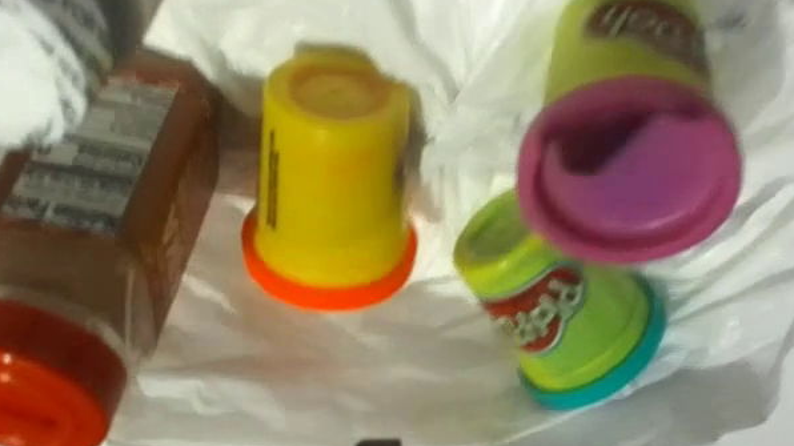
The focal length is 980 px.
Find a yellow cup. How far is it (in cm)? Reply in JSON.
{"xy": [325, 237], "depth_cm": 26.3}
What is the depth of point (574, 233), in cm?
23.2
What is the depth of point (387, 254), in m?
0.276
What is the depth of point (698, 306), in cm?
30.9
